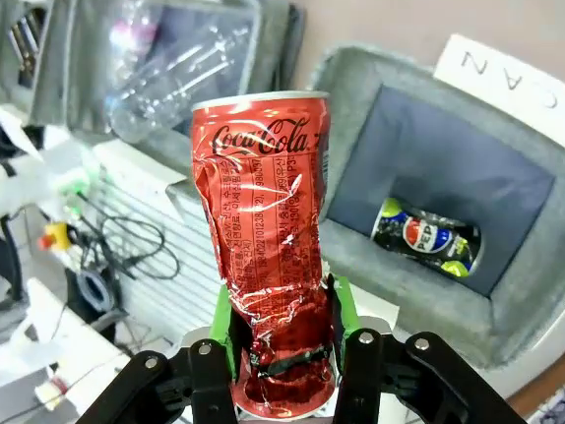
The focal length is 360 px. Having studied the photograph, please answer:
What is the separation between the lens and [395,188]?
0.371 metres

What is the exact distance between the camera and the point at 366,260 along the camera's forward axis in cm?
38.9

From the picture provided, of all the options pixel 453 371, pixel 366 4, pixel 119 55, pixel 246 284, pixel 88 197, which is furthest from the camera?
pixel 88 197

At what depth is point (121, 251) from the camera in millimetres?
790

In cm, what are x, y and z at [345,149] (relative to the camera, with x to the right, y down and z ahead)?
(6.5, -6.5, 36.8)

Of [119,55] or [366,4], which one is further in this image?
[119,55]

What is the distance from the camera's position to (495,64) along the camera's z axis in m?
0.250

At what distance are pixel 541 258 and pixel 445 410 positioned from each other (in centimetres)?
30.8

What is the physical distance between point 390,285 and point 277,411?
0.917 ft

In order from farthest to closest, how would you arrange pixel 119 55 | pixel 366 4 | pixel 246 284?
pixel 119 55, pixel 366 4, pixel 246 284

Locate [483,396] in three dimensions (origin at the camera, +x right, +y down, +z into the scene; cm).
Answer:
(5.6, 5.0, 7.9)

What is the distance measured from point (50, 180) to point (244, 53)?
22.01 inches

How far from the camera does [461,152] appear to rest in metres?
0.330

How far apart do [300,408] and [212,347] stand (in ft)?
0.154

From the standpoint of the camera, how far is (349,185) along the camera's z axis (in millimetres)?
388

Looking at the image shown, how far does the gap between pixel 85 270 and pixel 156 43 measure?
61.5 cm

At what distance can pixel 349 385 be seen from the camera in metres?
0.086

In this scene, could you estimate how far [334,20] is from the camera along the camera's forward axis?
34.2 cm

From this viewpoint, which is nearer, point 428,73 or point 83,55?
point 428,73

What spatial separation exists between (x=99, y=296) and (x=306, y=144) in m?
0.917

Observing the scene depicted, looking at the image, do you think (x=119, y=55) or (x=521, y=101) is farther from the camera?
(x=119, y=55)

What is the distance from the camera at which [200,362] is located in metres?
0.100

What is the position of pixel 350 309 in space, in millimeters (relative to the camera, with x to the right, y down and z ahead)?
(24, 34, 121)
